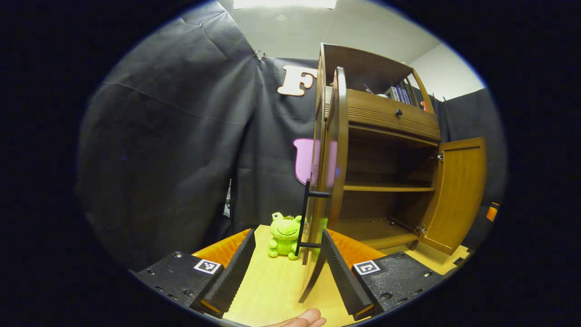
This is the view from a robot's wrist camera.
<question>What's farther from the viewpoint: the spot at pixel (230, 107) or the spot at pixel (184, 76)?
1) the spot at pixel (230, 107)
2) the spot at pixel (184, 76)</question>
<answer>1</answer>
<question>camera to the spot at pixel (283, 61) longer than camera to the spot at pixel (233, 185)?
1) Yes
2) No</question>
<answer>1</answer>
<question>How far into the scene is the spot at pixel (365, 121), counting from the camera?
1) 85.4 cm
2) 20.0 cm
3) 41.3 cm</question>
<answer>3</answer>
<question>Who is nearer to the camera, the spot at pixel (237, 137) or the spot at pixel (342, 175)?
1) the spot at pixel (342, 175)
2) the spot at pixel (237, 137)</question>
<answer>1</answer>
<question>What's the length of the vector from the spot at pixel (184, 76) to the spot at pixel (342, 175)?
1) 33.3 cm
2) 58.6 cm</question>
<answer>2</answer>
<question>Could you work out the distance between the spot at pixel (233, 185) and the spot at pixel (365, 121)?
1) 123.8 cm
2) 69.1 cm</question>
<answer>2</answer>
